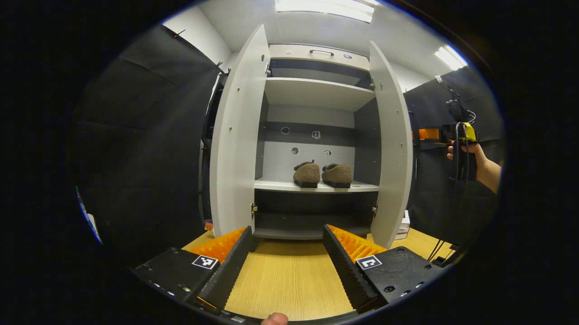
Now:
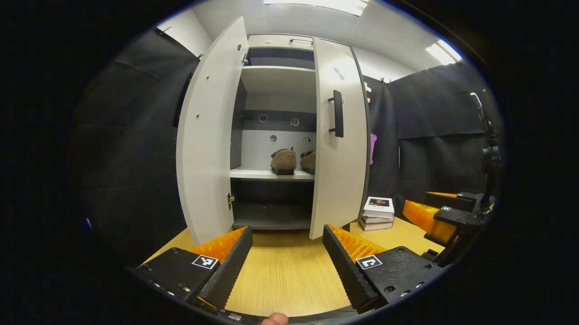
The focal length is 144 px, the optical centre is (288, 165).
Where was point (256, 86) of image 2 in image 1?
[278, 98]
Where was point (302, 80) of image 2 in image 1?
[324, 92]
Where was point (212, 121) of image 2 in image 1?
[242, 132]
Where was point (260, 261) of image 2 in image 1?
[277, 268]
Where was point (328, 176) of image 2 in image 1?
moved
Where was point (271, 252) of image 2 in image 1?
[288, 260]
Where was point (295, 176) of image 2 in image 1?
[318, 189]
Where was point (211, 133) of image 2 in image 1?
[240, 144]
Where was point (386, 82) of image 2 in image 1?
[402, 92]
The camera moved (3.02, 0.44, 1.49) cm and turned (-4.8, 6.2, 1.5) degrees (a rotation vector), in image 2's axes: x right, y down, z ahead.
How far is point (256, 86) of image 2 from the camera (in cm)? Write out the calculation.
Match in image 1: (278, 98)
Lens distortion: too large to triangulate
Depth by eye ≈ 59.7 cm
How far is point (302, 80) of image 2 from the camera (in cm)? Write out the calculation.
Match in image 1: (324, 92)
Lens distortion: too large to triangulate
Depth by eye ≈ 53.6 cm
